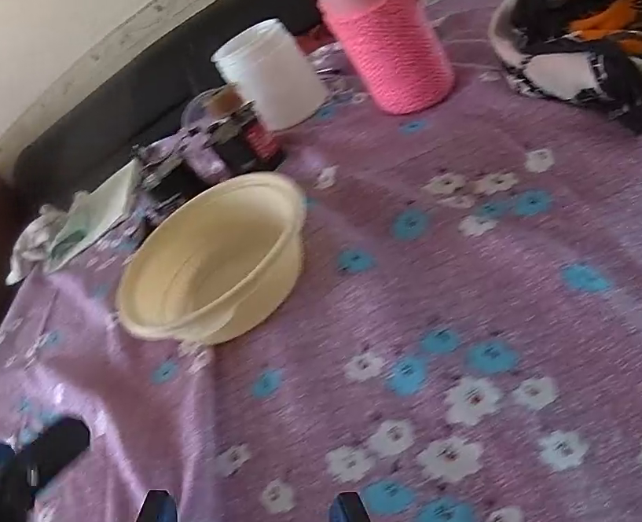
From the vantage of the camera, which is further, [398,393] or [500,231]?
[500,231]

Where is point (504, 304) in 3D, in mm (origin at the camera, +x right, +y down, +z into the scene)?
(92, 18, 228)

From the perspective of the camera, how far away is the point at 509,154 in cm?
30.7

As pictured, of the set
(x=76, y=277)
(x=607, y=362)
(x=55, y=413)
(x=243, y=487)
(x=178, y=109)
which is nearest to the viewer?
(x=607, y=362)

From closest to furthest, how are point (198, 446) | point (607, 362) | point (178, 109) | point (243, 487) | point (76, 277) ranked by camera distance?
point (607, 362) < point (243, 487) < point (198, 446) < point (76, 277) < point (178, 109)

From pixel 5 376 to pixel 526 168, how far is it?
56.3 cm

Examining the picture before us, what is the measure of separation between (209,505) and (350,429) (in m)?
0.080

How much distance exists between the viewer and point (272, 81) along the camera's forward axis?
47.8cm

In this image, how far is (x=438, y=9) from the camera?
1.871ft

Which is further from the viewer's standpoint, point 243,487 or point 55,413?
point 55,413

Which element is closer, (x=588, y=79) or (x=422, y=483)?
(x=422, y=483)

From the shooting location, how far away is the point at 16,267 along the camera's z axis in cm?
67.3

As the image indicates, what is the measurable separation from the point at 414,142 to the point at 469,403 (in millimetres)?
230

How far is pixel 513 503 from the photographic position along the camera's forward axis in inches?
6.24

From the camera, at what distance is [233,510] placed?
21.2 cm

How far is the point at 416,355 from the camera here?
231 mm

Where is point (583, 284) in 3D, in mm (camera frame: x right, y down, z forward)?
(129, 4, 213)

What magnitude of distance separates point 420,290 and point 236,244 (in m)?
0.163

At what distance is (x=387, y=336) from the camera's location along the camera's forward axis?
0.814 feet

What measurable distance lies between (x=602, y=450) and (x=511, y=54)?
0.308m

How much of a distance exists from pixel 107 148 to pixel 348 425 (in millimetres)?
1577

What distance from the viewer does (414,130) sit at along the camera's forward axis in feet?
1.251

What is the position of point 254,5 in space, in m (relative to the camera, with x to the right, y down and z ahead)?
(-0.170, -0.806, 1.346)
